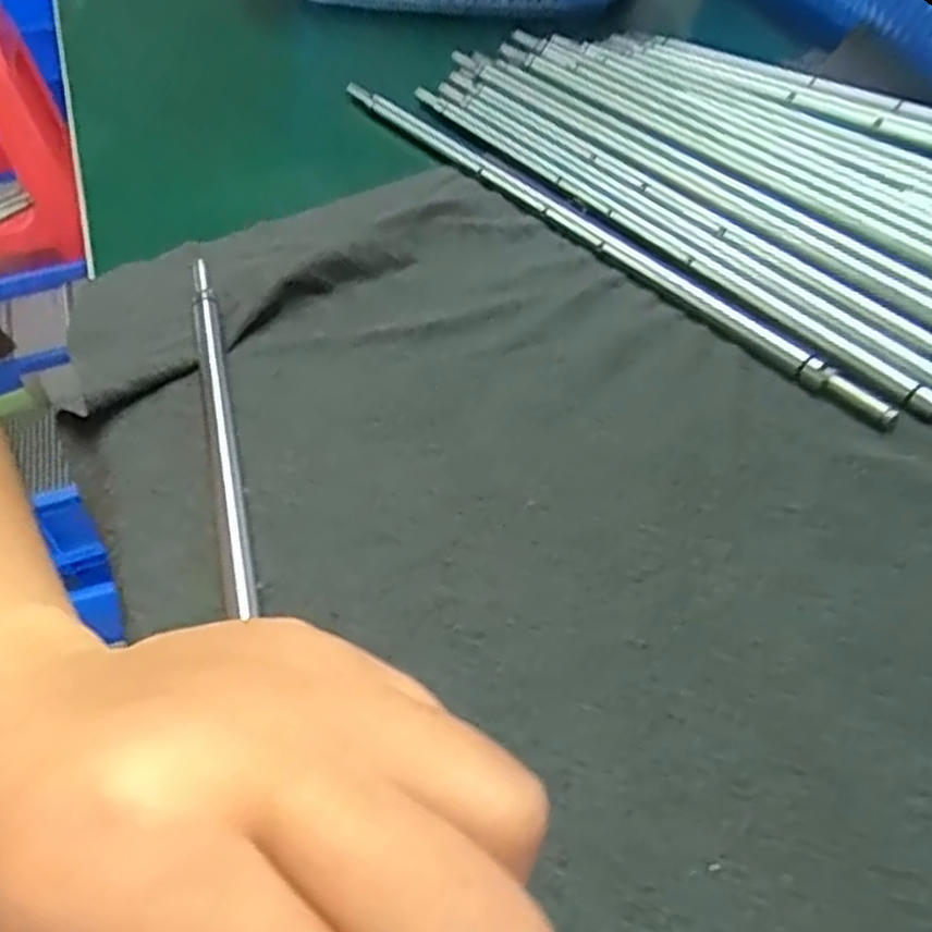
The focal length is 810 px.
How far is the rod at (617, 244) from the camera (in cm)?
28.4
